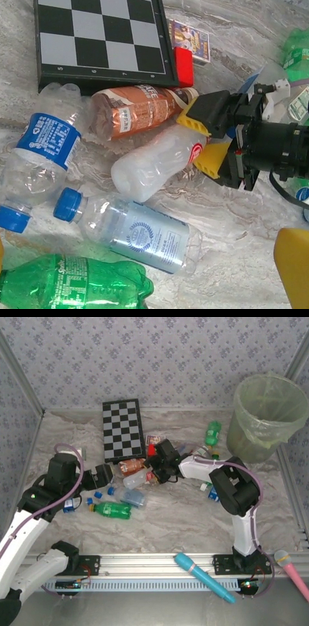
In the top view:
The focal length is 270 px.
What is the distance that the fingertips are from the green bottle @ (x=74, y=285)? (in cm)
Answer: approx 17.2 centimetres
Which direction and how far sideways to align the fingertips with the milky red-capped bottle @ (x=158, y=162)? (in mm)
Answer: Approximately 24 millimetres to the right.
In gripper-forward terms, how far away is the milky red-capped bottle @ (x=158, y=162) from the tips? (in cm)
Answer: About 19.6 centimetres, forward only.
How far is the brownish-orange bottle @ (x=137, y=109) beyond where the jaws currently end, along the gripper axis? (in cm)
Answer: 22.7 centimetres.
